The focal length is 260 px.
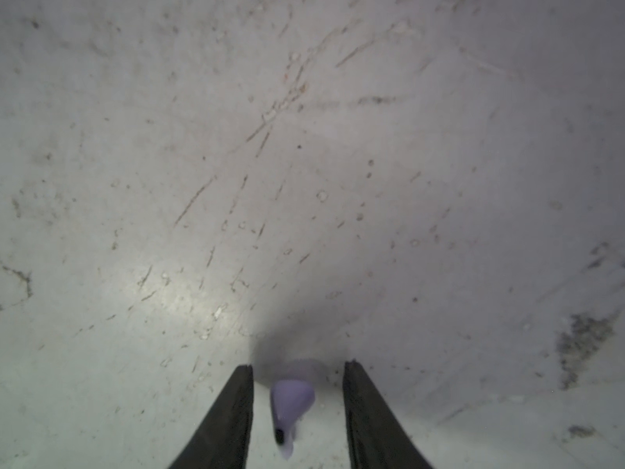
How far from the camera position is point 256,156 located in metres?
0.086

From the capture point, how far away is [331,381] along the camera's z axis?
102mm

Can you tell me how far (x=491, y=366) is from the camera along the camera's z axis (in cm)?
10.1

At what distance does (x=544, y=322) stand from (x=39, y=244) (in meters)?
0.184

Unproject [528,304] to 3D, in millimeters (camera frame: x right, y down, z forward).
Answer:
(74, 22, 96)

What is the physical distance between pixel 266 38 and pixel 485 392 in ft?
0.450

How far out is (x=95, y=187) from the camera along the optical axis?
0.288 ft

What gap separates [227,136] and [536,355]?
0.129 m

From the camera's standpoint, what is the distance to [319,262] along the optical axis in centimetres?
9.3

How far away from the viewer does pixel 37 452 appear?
110mm

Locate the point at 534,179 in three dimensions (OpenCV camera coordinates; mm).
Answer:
(70, -16, 88)

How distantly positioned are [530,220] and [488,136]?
29 millimetres

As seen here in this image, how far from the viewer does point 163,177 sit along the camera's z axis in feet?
0.286

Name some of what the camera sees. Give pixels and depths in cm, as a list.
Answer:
- loose bud (292,400): 9.6 cm

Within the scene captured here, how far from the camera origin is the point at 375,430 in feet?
0.215
